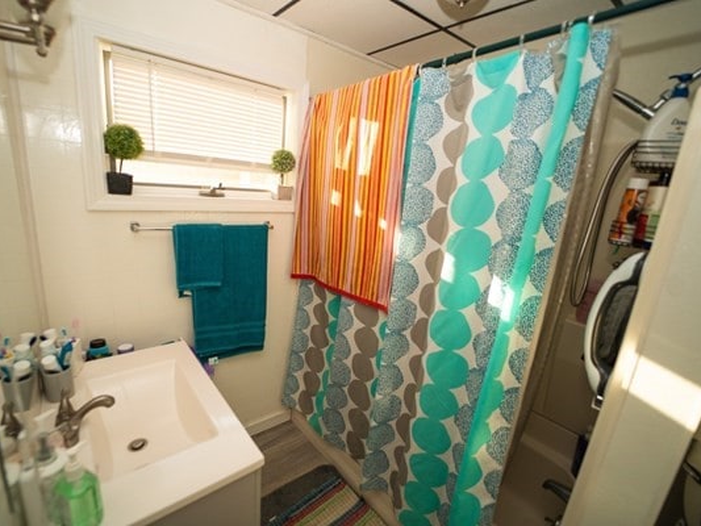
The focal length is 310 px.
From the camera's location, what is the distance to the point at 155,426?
3.58 feet

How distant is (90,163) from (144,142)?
237 mm

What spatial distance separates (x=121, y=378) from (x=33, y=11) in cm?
116

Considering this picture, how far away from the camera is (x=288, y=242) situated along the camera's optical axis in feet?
5.86

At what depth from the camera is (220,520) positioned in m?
0.82

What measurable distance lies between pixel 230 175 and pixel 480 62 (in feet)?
4.02

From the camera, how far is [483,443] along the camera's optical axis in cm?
104

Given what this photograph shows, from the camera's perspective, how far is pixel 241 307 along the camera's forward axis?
1.63 metres

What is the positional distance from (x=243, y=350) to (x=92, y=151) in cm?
115

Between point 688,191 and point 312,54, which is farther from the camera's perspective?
point 312,54

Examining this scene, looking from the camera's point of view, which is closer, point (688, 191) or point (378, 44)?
point (688, 191)

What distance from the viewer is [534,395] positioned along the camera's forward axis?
1.72m

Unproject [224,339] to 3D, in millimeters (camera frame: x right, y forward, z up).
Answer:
(-666, 1597, -403)

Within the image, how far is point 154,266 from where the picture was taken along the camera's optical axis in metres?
1.37

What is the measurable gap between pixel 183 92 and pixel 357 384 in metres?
1.59

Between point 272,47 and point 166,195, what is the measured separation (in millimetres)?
873

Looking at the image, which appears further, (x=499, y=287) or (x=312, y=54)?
(x=312, y=54)

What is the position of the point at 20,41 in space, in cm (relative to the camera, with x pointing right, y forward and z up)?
(-86, 77, 58)

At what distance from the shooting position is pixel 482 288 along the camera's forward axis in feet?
3.44

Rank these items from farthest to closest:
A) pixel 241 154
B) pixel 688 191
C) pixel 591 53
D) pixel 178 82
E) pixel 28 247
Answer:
pixel 241 154 > pixel 178 82 > pixel 28 247 > pixel 591 53 > pixel 688 191

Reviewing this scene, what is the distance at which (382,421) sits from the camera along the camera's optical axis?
1.36m

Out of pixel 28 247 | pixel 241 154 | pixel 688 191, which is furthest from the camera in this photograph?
pixel 241 154

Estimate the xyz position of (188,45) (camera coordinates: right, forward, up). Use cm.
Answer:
(-68, 127, 91)
